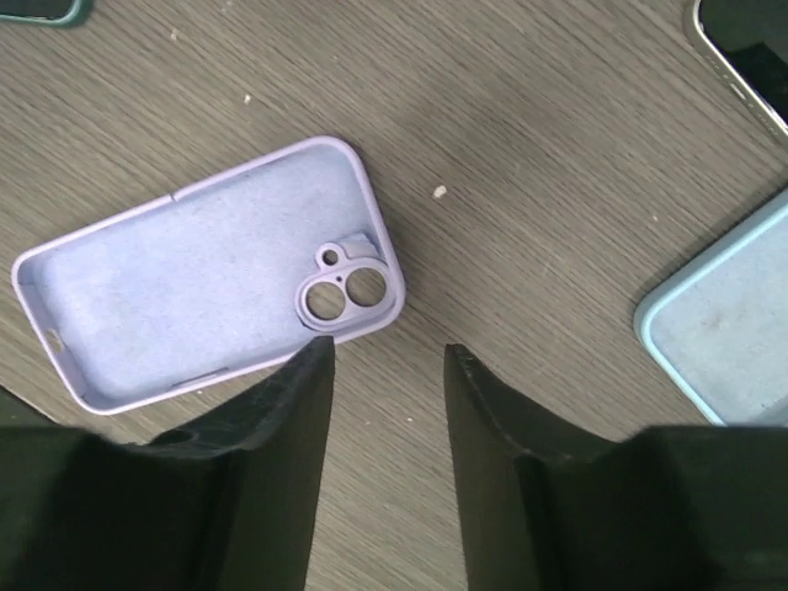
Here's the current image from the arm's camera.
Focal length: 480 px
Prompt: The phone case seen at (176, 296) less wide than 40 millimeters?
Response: no

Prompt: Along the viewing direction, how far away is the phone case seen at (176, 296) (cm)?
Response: 19.9 centimeters from the camera.

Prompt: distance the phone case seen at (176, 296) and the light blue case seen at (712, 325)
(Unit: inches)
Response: It's about 8.4 inches.

